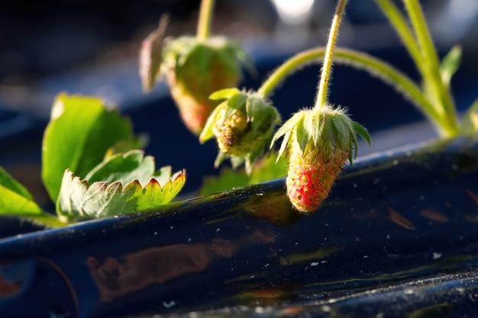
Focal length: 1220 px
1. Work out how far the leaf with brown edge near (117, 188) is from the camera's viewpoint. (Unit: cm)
33.7 centimetres.
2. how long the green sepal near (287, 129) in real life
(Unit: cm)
1.4 centimetres.
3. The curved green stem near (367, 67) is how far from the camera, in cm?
45.0 centimetres.
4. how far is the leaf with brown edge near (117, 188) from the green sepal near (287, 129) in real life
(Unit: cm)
5.4 centimetres.
